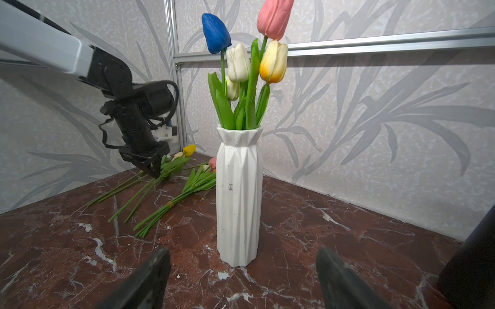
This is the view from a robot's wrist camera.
To be level with the white tulip @ (238, 58), the gripper must still advance 20cm.
The white ribbed vase @ (239, 159) lies roughly 18cm from the fingertips.
To aim the arm at the white tulip @ (238, 58), jog it 0cm to the left and 9cm up.
Centering the tool tip on the yellow tulip @ (274, 61) calls for a sideways translation of 4cm to the right.
Depth-wise, along the approach, the yellow tulip @ (274, 61) lies in front of the fingers by 18cm.
